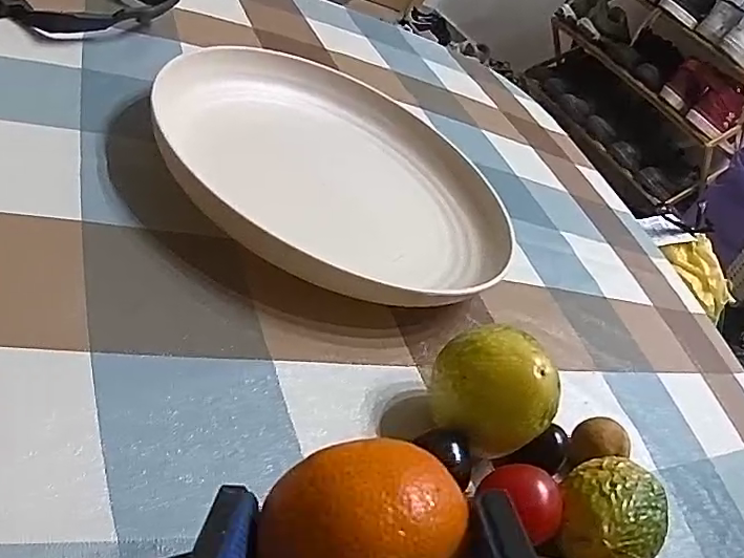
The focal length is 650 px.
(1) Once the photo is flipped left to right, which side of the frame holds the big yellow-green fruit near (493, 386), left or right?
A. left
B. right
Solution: A
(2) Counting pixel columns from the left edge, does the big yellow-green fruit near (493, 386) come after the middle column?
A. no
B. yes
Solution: B
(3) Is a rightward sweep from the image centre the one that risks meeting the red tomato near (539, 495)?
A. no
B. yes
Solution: B
